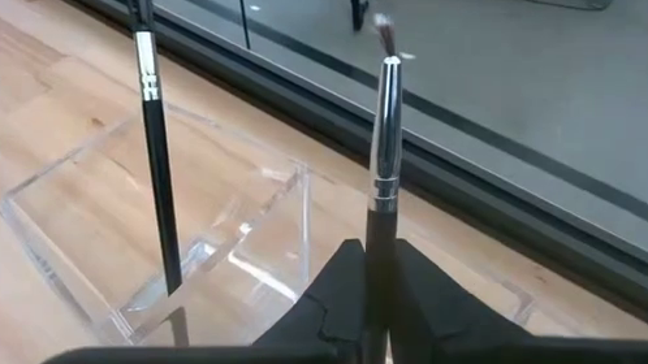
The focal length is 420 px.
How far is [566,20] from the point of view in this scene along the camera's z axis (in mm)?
2003

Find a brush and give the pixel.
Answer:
[383,133]

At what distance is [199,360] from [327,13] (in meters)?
2.043

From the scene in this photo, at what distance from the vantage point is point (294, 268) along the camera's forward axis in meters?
0.194

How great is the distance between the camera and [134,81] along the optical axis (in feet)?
0.875

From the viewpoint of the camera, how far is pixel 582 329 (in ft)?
0.601

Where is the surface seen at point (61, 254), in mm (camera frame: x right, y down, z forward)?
(-118, 33, 191)

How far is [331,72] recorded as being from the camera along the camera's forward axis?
5.506 feet

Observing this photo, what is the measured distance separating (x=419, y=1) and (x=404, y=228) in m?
2.057

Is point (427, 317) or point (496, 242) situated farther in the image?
point (496, 242)

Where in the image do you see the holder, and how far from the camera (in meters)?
(230, 232), 0.204 meters

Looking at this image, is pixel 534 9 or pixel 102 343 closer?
pixel 102 343

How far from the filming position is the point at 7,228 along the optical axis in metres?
0.198

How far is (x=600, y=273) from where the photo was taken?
0.622ft

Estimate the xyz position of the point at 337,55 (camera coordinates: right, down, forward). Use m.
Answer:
(0.057, -0.521, 1.742)

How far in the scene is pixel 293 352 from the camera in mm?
34

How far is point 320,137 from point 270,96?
39 millimetres

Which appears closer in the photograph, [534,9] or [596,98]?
[596,98]
